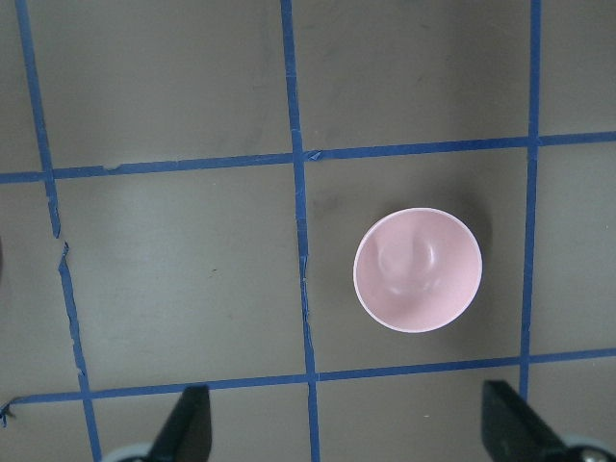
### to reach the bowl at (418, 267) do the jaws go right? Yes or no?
yes

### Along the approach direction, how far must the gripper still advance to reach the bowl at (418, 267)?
0.304 m

